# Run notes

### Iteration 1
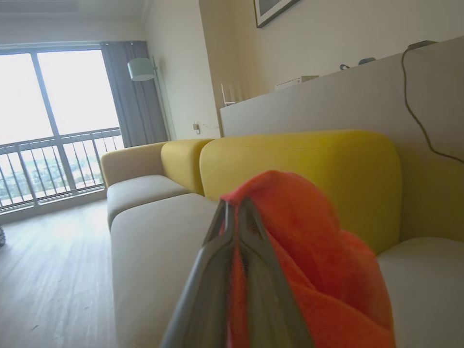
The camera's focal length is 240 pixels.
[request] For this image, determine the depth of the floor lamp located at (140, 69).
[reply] Looks like 2.96m.
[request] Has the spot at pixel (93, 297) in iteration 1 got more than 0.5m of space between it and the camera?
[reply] Yes

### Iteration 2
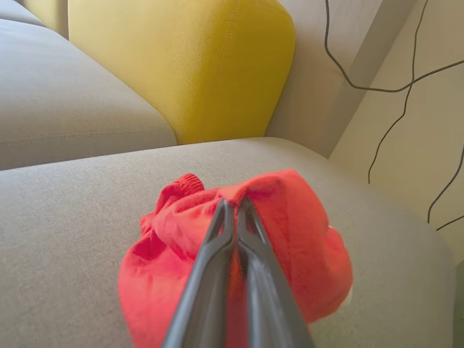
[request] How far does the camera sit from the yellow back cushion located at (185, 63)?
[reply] Looks like 0.61m.

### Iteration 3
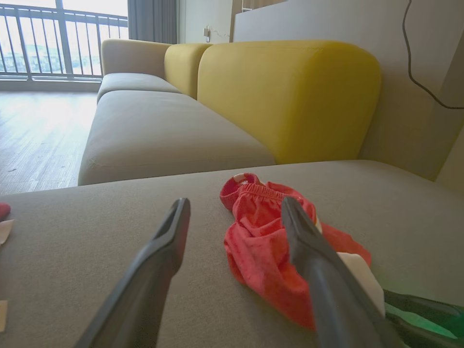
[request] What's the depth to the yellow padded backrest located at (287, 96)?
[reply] Looks like 0.78m.
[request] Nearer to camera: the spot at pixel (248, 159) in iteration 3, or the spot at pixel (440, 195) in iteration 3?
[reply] The spot at pixel (440, 195) in iteration 3 is nearer the lens.
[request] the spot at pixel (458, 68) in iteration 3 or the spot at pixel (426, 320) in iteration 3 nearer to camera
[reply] The spot at pixel (426, 320) in iteration 3 is closest.

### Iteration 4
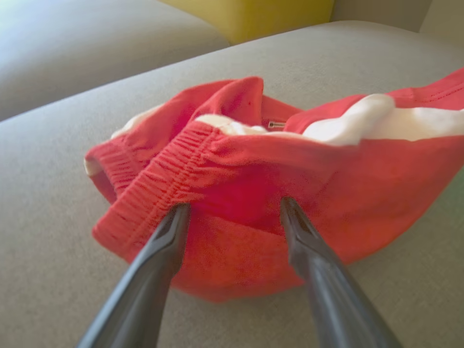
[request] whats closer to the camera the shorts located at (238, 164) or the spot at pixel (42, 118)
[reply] The shorts located at (238, 164), it seems.
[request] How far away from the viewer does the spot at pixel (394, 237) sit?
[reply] 0.14m, roughly.
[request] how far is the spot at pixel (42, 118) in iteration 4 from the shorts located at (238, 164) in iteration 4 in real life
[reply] They're about 0.30m apart.
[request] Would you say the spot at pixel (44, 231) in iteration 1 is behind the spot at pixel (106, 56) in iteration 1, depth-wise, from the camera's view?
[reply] No

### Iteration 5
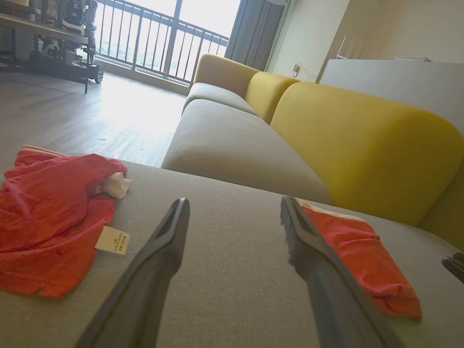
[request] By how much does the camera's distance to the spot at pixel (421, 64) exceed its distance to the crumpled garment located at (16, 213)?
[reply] By about 0.79m.
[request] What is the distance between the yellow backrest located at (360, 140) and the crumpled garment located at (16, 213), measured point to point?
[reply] Close to 0.90m.
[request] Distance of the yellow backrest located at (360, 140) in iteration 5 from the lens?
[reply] The yellow backrest located at (360, 140) in iteration 5 sits about 0.82m away.
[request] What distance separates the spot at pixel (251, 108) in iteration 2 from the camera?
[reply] About 0.71m from the camera.
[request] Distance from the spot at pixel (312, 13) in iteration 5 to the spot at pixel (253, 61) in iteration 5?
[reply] Straight line: 1.44m.
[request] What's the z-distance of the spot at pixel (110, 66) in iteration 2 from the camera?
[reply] 0.89m from the camera.
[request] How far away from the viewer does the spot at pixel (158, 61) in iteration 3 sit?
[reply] I'd say 2.64m.
